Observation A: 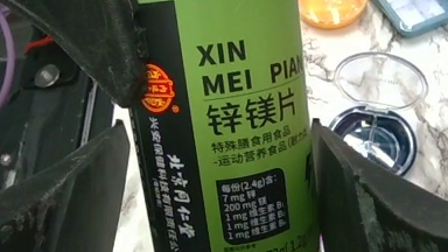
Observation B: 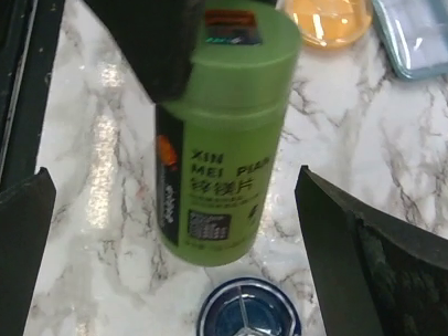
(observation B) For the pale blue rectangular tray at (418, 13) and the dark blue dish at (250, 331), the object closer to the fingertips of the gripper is the dark blue dish.
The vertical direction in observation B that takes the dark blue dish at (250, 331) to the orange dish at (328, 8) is up.
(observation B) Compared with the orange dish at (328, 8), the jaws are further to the left in the image.
